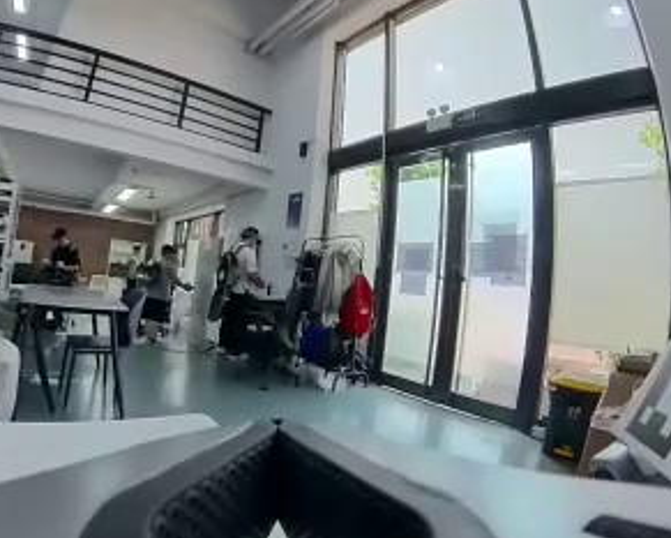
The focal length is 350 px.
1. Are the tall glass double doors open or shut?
Shut
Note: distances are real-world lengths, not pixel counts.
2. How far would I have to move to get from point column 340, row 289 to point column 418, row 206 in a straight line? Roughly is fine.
1.1 metres
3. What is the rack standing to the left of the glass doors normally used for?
Hanging clothes
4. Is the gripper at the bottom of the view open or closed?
It looks closed
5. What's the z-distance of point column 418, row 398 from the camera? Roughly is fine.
3.3 metres
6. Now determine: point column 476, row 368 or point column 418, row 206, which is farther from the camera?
Point column 418, row 206
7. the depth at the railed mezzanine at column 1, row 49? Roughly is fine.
2.5 metres
